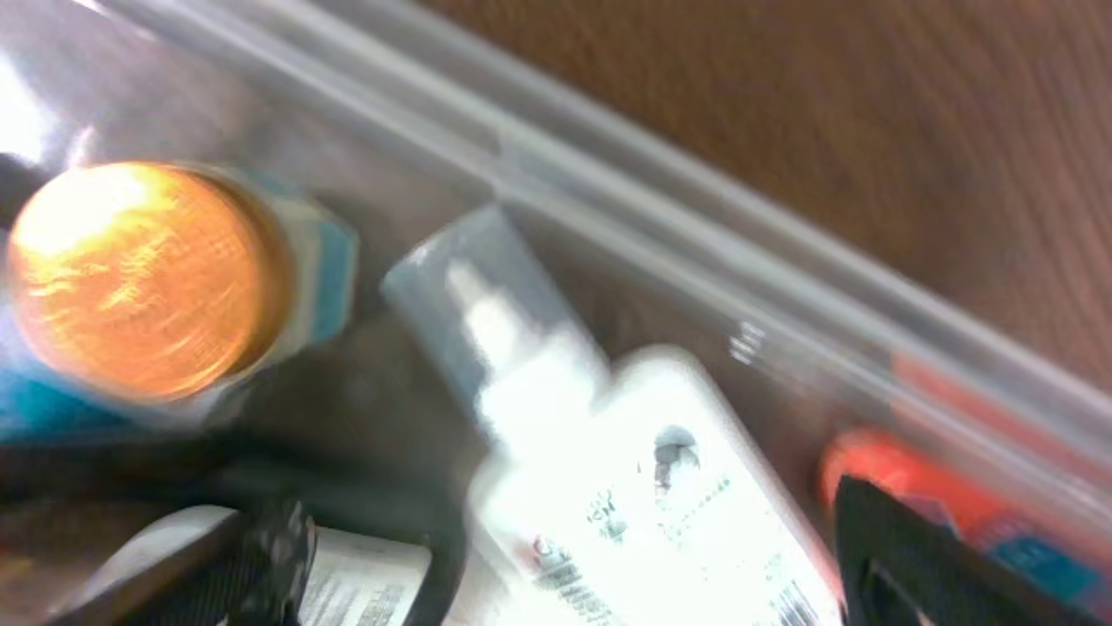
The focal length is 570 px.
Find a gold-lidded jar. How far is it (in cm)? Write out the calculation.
Position in the image: (171, 305)
Edges: (138, 162), (168, 400)
Span in the image = √((168 − 138)² + (400 − 162)²) = 240 px
Actual span ≈ 3.9 cm
Depth = focal length × actual span ÷ span in the image = 570 × 3.9 ÷ 240 = 9.3 cm
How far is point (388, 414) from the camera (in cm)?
15.3
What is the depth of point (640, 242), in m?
0.148
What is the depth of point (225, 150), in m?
0.144
